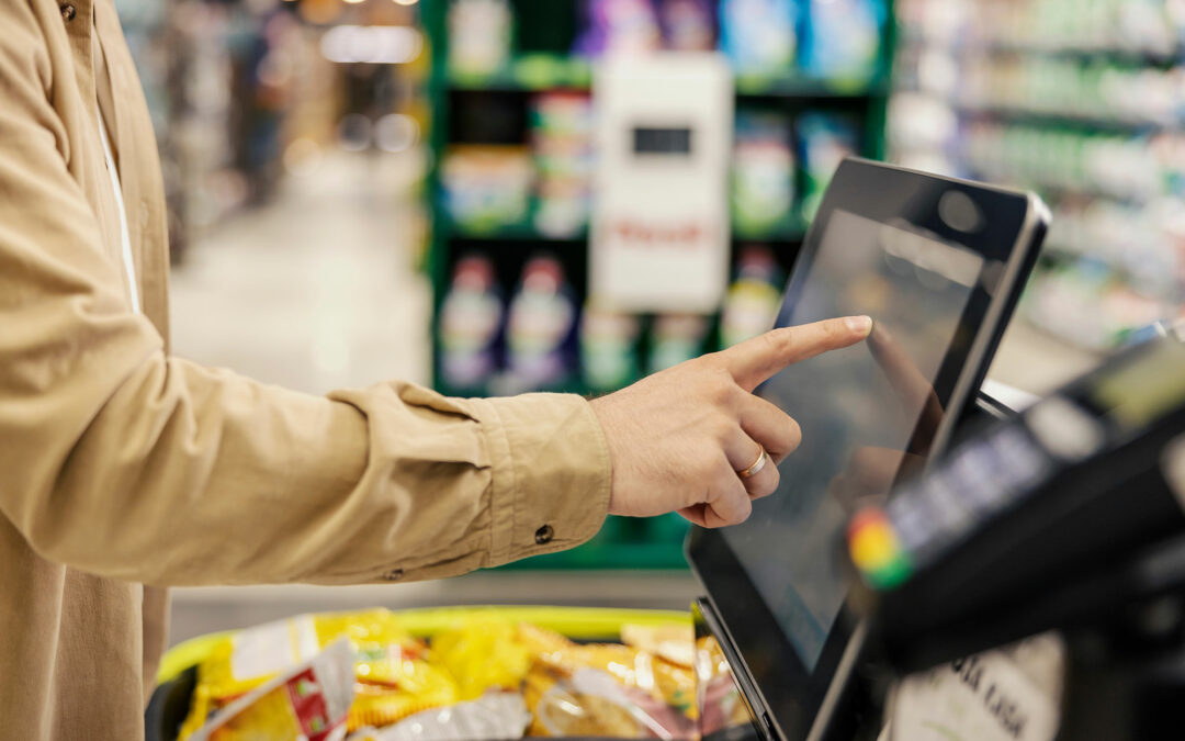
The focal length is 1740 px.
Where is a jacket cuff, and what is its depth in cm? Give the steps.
Pixel: (543, 473)
Endpoints: (539, 394), (548, 552)
Span in the image = √((548 − 539)² + (552 − 394)²) = 158 px
Physical span ≈ 10.5 cm
Distance from the camera = focal length × physical span ÷ span in the image = 1740 × 10.5 ÷ 158 = 115.6 cm
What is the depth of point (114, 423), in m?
1.098
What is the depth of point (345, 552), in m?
1.135
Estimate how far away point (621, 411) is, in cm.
116.2
